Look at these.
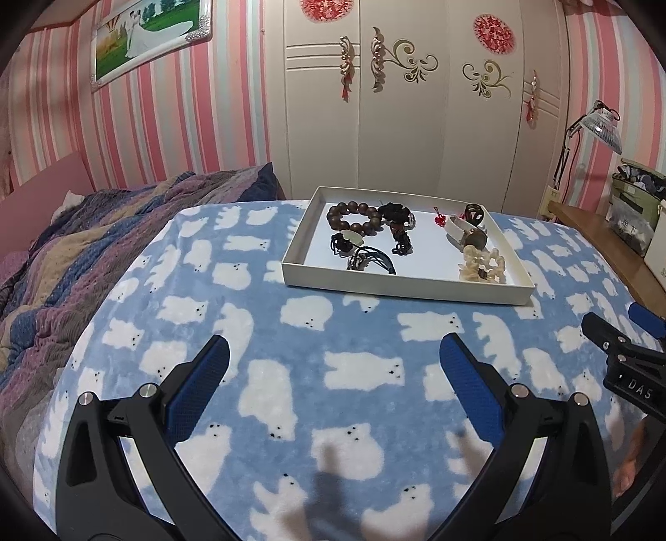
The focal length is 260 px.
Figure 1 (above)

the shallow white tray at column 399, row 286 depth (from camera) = 11.4 inches
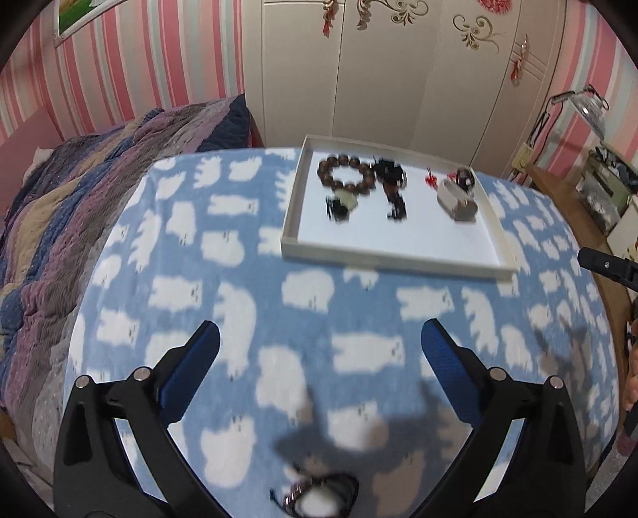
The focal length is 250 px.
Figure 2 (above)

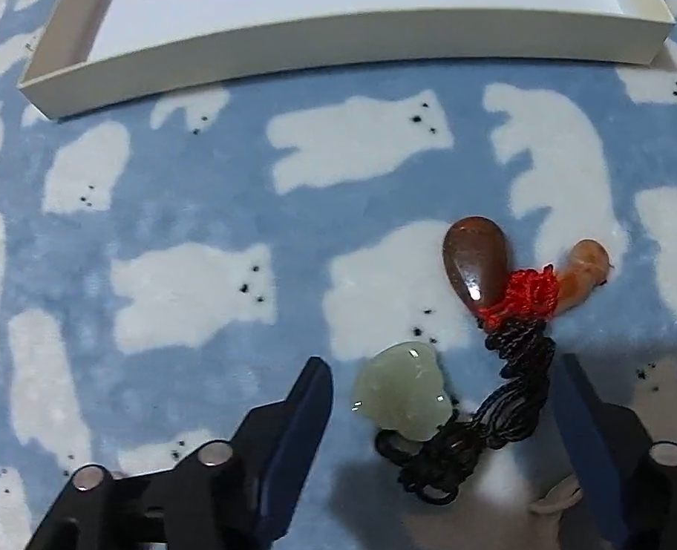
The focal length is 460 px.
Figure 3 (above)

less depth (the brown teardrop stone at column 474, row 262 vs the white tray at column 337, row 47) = the brown teardrop stone
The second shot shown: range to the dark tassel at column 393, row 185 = 14.7 inches
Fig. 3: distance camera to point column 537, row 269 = 6.4 inches
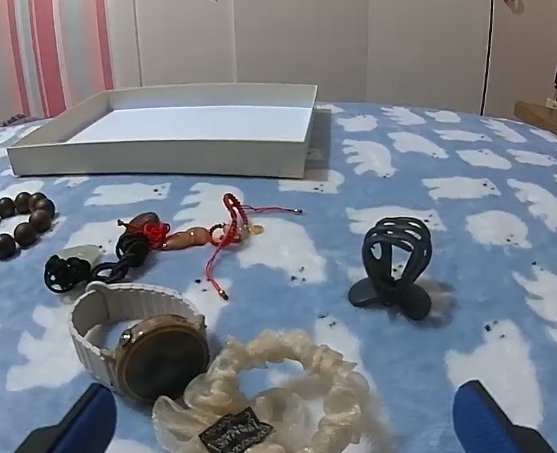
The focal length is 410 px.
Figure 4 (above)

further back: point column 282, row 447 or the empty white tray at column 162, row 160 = the empty white tray at column 162, row 160
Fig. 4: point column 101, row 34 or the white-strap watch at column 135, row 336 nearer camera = the white-strap watch at column 135, row 336
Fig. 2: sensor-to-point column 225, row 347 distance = 8.8 inches
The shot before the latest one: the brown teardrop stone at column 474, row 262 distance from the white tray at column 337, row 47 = 4.4 inches
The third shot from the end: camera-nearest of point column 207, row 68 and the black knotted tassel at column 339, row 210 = the black knotted tassel at column 339, row 210
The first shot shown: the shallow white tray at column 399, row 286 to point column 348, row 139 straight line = 37.6 inches
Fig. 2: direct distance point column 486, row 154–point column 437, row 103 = 18.3 inches
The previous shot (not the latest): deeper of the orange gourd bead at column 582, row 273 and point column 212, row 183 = point column 212, row 183
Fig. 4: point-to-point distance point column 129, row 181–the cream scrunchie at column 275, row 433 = 11.6 inches
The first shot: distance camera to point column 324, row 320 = 10.9 inches
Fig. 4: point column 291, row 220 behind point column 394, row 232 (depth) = 3.7 inches
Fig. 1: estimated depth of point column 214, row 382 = 3.5 inches
